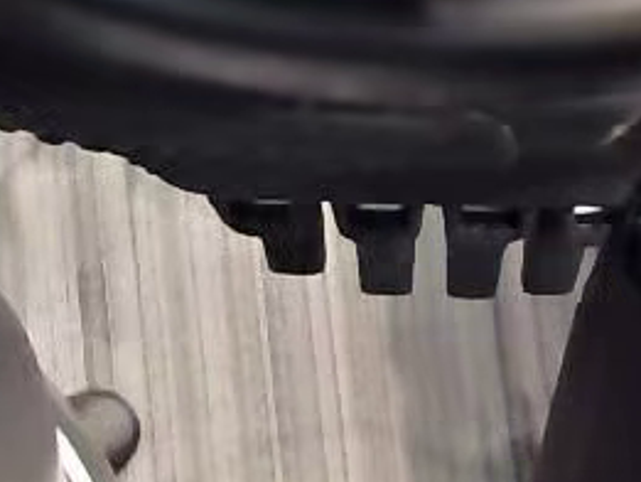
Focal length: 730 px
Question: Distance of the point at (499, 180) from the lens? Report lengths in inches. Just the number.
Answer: 2.8

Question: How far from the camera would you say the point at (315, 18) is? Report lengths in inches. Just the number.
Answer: 2.1

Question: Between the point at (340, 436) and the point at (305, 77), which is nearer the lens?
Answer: point at (305, 77)

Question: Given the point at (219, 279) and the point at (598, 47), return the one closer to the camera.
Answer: point at (598, 47)

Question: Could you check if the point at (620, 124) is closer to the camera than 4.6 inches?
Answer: yes

